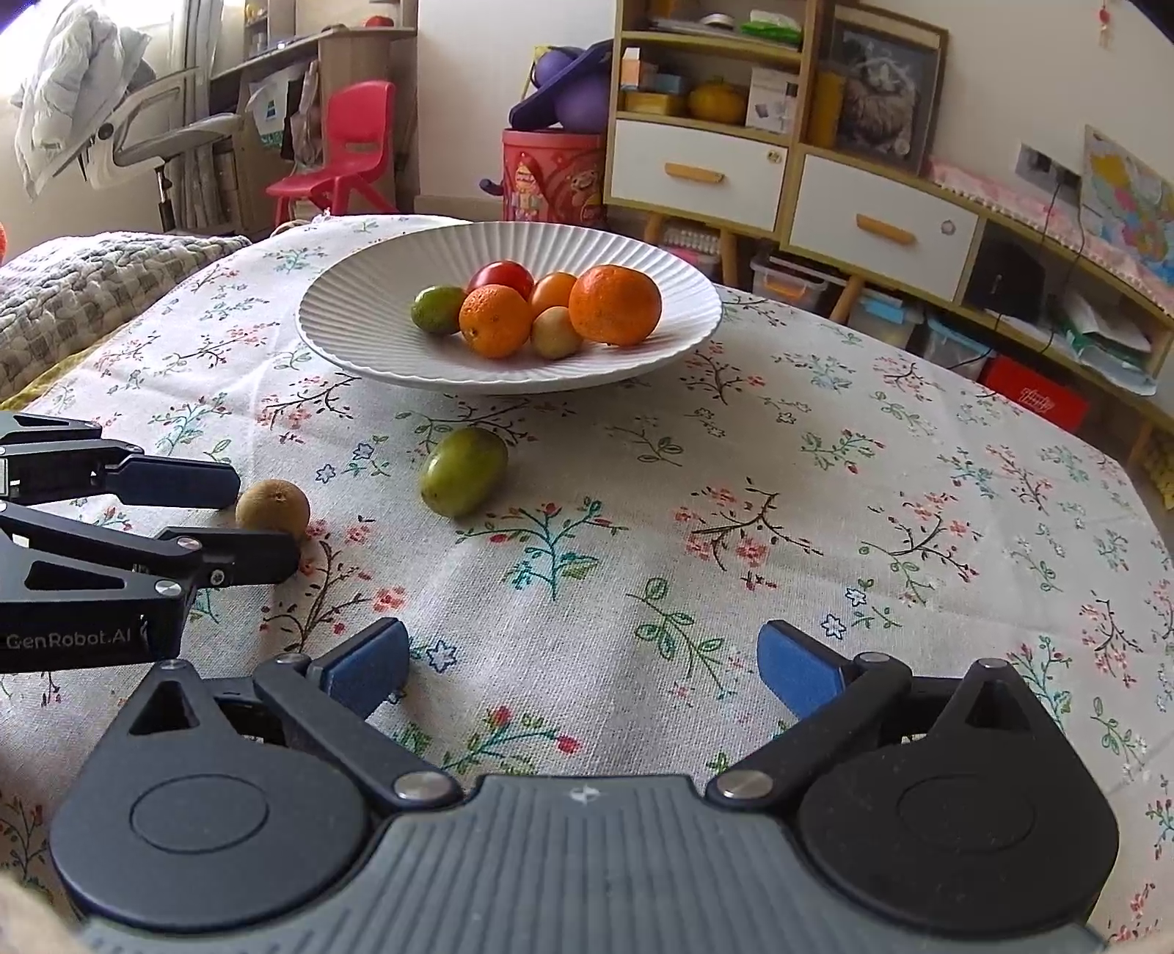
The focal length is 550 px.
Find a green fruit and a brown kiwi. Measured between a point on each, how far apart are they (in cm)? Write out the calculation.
Green fruit: at (463, 470), depth ≈ 17.9 cm
Brown kiwi: at (274, 507), depth ≈ 16.2 cm
Offset across the image ≈ 6.5 cm
Depth offset = 17.9 − 16.2 = 1.7 cm
Distance = √(offset across the image² + depth offset²) = √(6.5² + 1.7²) = 6.7 cm
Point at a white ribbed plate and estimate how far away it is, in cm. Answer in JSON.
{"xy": [353, 331], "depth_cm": 23.2}
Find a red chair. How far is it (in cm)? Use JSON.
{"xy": [338, 155], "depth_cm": 118.7}
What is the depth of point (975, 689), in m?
0.069
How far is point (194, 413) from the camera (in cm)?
22.3
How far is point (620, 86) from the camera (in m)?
0.874
